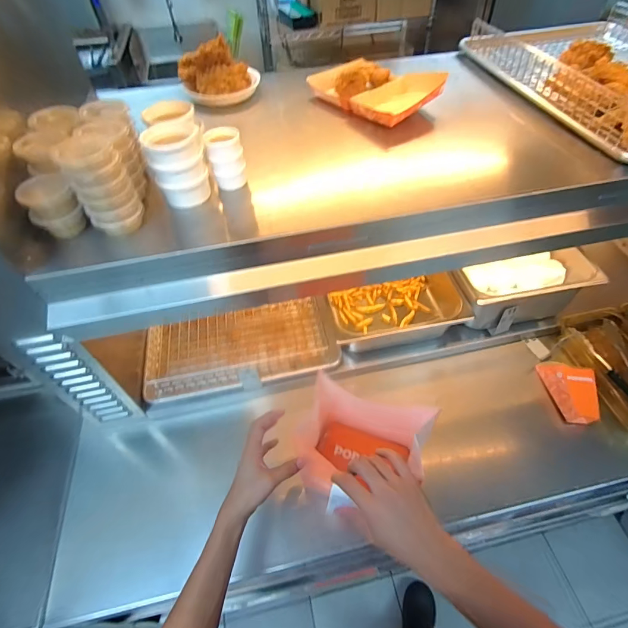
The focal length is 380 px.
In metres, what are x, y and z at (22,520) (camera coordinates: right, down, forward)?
(-0.788, 0.562, 1.036)

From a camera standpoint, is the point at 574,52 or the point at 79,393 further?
the point at 574,52

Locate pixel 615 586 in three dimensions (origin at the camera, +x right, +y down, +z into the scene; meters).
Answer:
(1.019, 0.920, 1.224)

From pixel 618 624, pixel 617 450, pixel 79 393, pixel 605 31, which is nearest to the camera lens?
pixel 79 393

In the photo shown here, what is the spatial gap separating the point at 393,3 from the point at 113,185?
1998mm

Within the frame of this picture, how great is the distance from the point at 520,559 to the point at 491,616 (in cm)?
126.8

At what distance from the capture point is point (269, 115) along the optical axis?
83.6cm

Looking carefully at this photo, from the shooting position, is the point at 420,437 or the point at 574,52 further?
the point at 574,52

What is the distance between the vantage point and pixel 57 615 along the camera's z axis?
0.65 metres

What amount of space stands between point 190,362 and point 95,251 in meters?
0.38

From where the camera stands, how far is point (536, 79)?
821 mm

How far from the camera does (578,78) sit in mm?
705

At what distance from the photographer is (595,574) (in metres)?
1.25

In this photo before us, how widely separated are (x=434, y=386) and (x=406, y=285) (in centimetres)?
28.2

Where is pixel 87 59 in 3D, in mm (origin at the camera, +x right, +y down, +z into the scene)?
(-1066, -1194, 1845)

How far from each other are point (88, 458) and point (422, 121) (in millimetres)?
1005

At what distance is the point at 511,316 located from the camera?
865mm

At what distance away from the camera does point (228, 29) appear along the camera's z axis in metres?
2.06

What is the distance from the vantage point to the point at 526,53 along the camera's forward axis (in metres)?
0.84

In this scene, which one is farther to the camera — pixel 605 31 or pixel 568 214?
pixel 605 31

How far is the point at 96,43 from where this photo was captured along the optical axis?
6.313ft

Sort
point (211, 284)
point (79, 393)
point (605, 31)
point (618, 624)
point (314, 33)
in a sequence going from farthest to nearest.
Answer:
point (314, 33)
point (618, 624)
point (605, 31)
point (79, 393)
point (211, 284)

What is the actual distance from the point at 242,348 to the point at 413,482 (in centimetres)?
57.9
